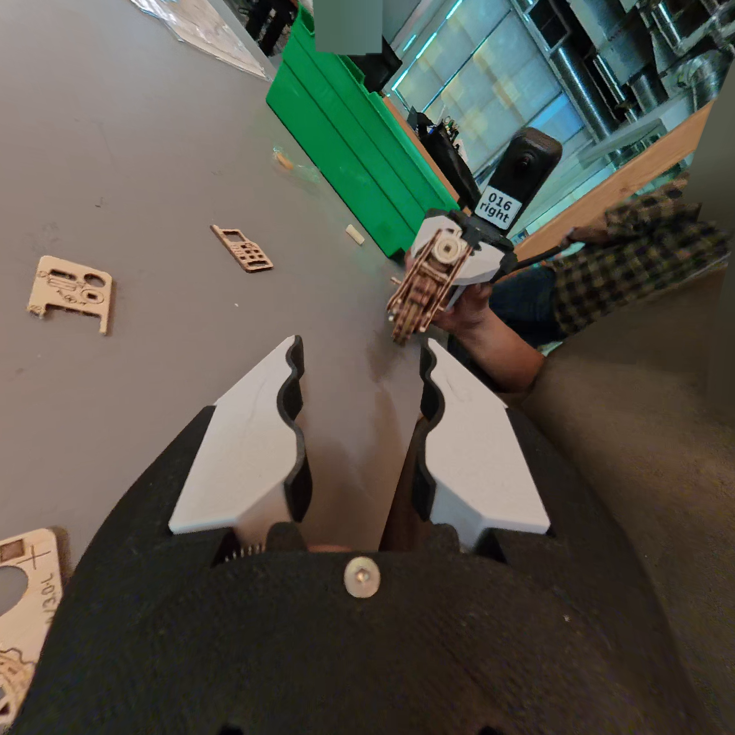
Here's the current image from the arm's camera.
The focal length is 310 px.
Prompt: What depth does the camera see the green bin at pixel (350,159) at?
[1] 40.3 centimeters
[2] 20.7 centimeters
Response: 1

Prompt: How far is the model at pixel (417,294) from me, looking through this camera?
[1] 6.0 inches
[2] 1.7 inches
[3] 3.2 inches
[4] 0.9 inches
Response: 1

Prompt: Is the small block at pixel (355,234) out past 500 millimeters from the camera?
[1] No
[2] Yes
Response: 1

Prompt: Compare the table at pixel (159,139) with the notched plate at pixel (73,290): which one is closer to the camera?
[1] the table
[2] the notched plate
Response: 2

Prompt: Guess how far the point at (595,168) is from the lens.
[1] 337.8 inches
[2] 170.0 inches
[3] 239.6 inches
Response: 2

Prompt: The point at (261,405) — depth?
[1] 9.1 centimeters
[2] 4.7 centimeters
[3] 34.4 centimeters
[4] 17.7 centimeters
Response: 1

